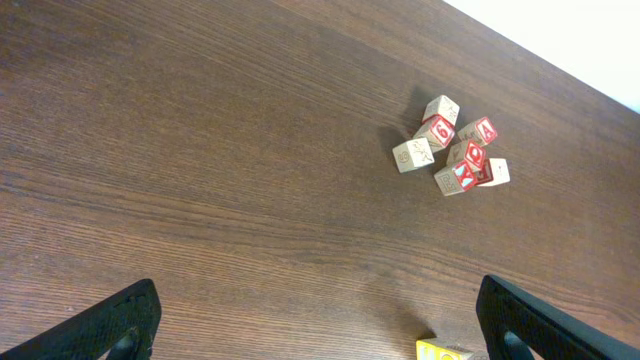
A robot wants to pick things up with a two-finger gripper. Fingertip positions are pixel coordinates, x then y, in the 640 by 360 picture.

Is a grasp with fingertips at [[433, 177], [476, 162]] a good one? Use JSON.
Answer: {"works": false, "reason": "blocked"}

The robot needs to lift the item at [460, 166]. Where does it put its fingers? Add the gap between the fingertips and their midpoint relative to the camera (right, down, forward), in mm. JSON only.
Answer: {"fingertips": [[437, 159], [466, 192]], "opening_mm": 58, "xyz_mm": [167, -6, 412]}

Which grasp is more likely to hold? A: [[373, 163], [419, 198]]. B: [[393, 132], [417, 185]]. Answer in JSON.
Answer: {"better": "B", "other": "misses"}

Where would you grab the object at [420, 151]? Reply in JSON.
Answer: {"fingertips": [[385, 140], [429, 175]]}

